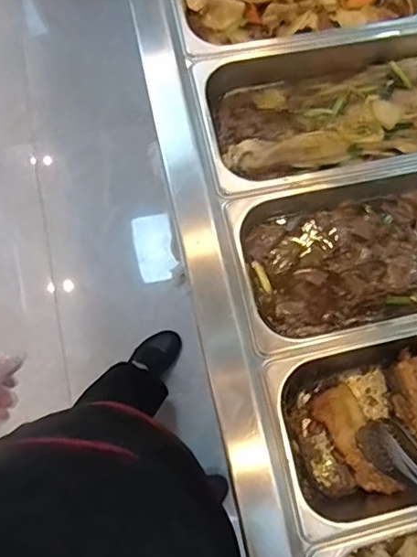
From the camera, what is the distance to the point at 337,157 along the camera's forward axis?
0.603 m

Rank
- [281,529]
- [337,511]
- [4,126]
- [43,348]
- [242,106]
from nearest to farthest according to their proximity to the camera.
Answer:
[281,529]
[337,511]
[242,106]
[43,348]
[4,126]

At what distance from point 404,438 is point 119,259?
112.2cm

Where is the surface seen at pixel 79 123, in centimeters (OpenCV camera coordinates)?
(-37.4, -45.8, 164.1)

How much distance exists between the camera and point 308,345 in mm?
522

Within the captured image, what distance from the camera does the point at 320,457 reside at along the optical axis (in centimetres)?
55.4

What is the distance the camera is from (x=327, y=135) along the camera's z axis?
2.038 feet

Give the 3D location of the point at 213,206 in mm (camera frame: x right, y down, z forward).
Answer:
(7, -77, 577)

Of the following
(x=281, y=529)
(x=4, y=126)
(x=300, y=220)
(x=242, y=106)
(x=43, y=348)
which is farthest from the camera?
(x=4, y=126)

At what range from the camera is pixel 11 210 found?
62.39 inches

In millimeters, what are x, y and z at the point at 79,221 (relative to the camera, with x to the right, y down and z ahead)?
(-361, -160, 1573)

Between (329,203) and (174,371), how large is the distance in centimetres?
93.6

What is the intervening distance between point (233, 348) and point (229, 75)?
12.51 inches

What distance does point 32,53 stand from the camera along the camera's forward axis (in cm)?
168.4

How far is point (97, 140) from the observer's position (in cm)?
162.3

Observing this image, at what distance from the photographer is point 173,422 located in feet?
4.598

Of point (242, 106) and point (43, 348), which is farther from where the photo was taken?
point (43, 348)

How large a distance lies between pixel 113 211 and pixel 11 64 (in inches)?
21.98

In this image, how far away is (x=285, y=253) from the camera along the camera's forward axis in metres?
0.581

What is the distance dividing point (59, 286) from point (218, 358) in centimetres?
109.9

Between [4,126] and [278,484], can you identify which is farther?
[4,126]

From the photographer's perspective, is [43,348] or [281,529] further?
[43,348]

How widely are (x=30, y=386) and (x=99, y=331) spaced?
217 millimetres
